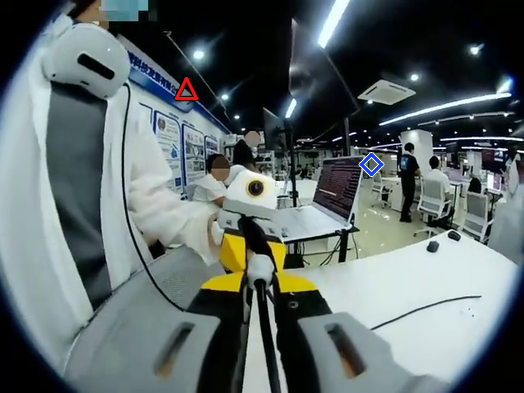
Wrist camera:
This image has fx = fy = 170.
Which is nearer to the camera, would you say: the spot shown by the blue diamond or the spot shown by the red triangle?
the spot shown by the red triangle

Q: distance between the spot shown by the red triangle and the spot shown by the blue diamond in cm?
556cm

